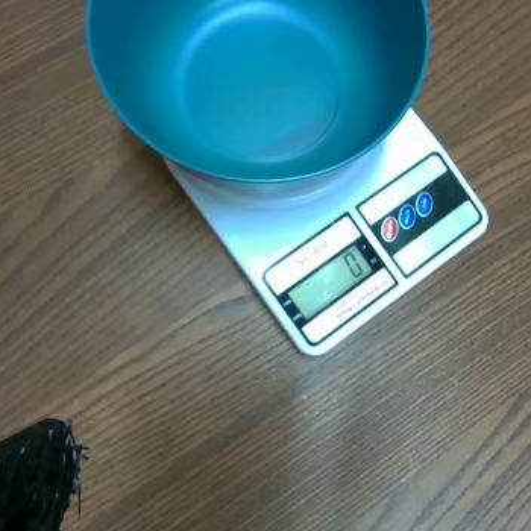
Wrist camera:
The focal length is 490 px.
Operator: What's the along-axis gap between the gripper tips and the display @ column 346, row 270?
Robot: Approx. 205 millimeters.
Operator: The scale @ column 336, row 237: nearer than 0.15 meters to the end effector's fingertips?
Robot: No.
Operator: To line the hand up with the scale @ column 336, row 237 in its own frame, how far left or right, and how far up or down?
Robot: Right 12 millimeters / down 42 millimeters.
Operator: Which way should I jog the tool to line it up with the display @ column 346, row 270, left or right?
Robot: Right.
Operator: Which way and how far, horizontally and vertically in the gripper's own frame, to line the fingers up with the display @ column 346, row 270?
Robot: Right 19 millimeters / down 61 millimeters.
